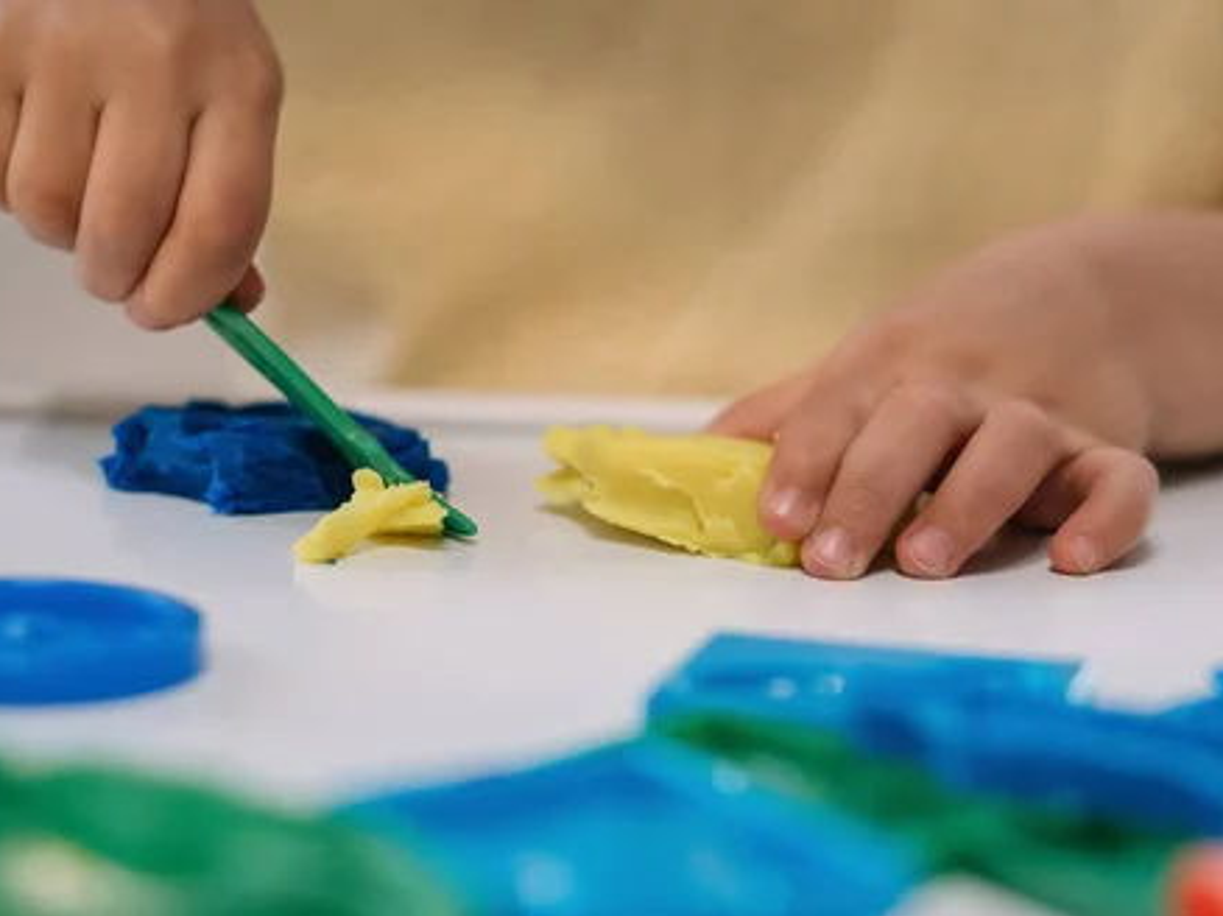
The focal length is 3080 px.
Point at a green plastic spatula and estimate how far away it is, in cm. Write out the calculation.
Position in the image: (319, 406)
Opposite edges: (213, 311), (467, 537)
Apparent size = √((467 − 213)² + (537 − 311)²) = 340 px
Real size ≈ 6.8 cm
Distance = focal length × real size / apparent size = 3080 × 6.8 / 340 = 61.6 cm
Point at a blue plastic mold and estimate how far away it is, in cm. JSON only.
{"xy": [1160, 758], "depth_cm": 40.8}
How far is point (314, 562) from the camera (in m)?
0.554
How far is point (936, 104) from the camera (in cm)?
86.1
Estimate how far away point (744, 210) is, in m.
0.868
